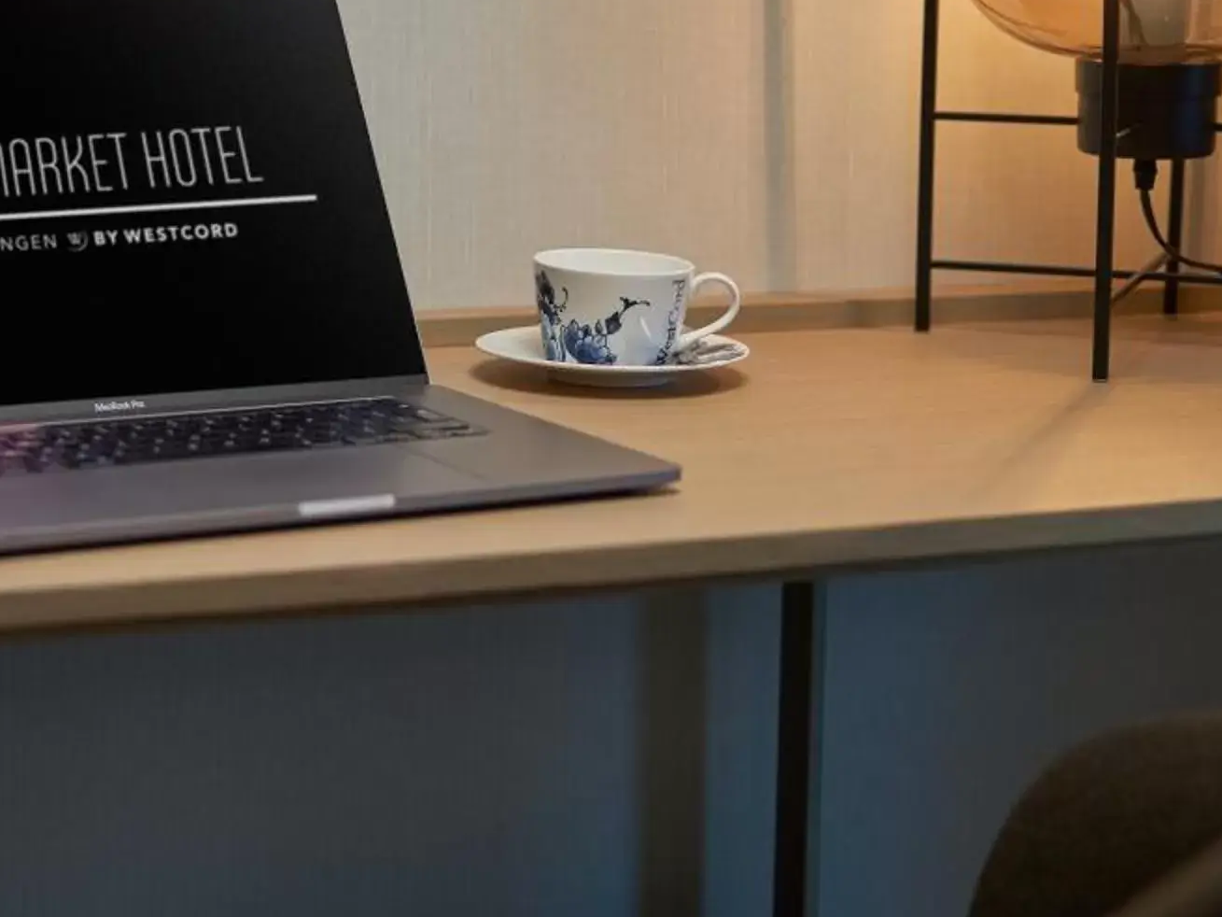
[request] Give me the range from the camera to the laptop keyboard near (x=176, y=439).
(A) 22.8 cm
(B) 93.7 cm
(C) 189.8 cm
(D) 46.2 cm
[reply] (C)
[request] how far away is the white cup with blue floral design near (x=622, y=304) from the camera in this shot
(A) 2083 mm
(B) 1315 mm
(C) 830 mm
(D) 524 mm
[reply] (A)
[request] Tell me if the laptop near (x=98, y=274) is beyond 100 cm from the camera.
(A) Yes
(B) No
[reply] (A)
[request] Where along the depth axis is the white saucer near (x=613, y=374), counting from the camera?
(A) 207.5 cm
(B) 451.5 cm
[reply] (A)
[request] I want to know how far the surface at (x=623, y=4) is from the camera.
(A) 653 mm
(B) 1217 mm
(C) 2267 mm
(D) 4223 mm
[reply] (C)
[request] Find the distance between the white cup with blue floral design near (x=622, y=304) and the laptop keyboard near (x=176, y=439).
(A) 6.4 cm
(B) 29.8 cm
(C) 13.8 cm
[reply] (B)
